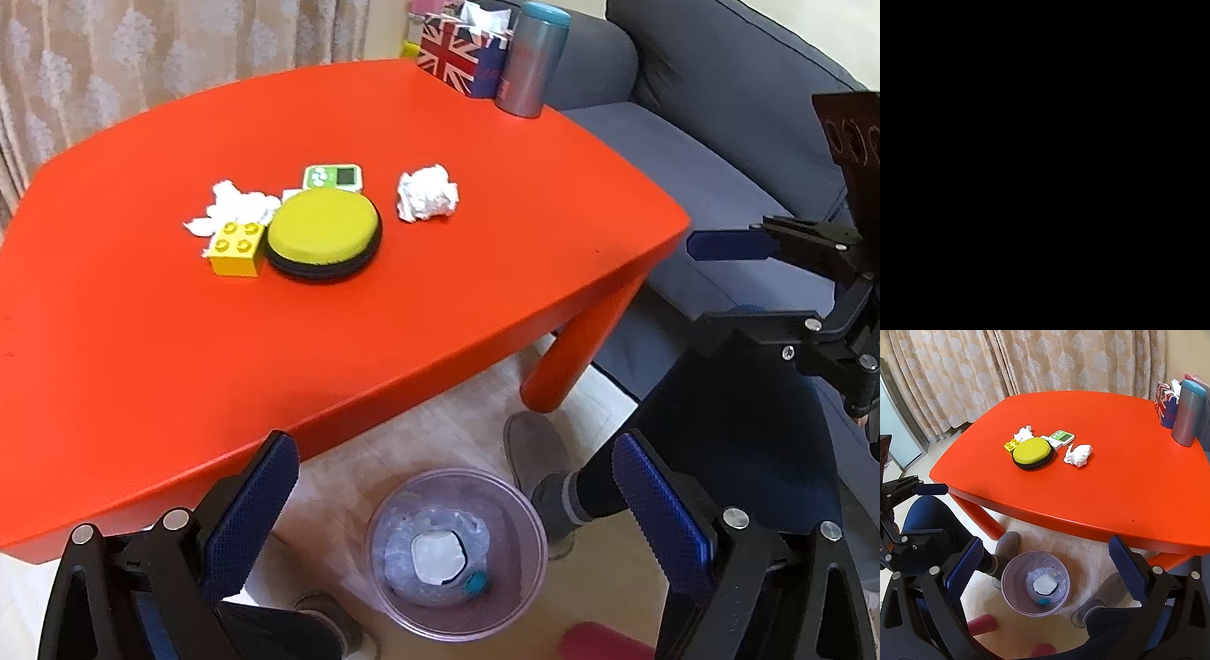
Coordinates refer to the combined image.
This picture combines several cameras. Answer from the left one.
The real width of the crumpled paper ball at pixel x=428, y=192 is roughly 4.5 cm.
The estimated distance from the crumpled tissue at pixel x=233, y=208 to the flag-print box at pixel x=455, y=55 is 39.7 cm.
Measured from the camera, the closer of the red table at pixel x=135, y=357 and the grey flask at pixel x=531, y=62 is the red table.
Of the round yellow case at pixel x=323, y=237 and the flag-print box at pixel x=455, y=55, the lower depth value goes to the round yellow case.
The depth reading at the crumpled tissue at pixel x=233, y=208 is 23.6 cm.
